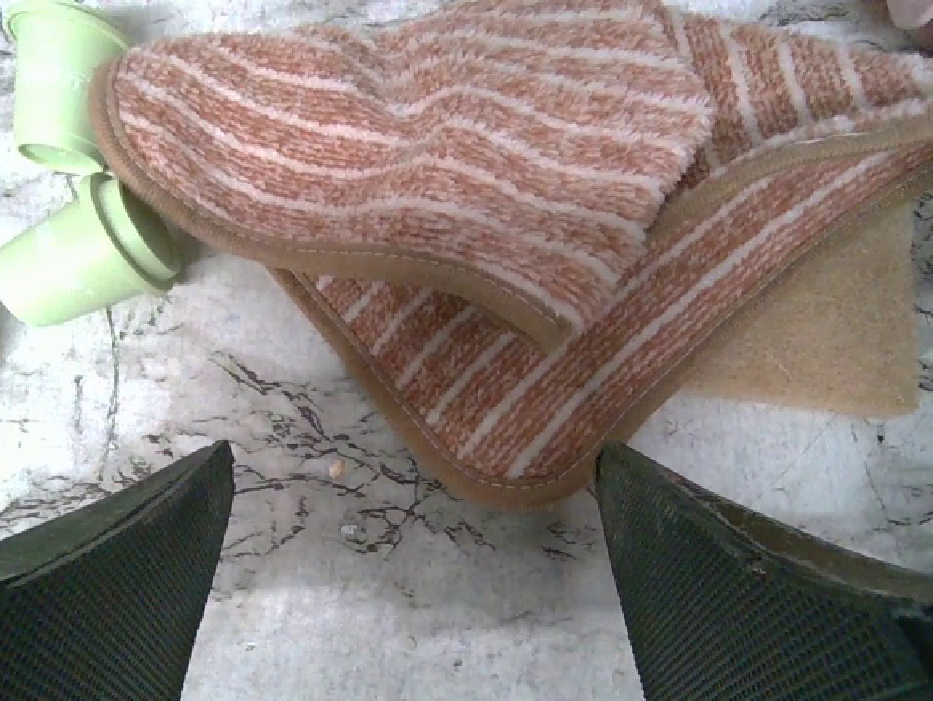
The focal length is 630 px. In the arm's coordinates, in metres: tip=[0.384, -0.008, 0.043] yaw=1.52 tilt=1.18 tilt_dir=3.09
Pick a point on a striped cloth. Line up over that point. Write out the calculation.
Striped cloth: pixel (866, 151)
Where the gripper would land: (404, 483)
Gap right in the picture ≈ 0.104 m
Gap up in the picture ≈ 0.063 m
Picture right, in the arm's axes = (cos(yaw), sin(yaw)) = (cos(1.52), sin(1.52)) = (0.051, 0.999)
Picture up, in the arm's axes = (-sin(yaw), cos(yaw)) = (-0.999, 0.051)
Move = gap right × picture right + gap up × picture up = 0.104 × (0.051, 0.999) + 0.063 × (-0.999, 0.051) = (-0.058, 0.107) m
Goal = tip + move = (0.384, -0.008) + (-0.058, 0.107) = (0.326, 0.099) m
Distance to move = √((-0.058)² + 0.107²) = 0.122 m
Lined up to begin with (within 0.02 m)? 0.122 ≥ 0.02, so no
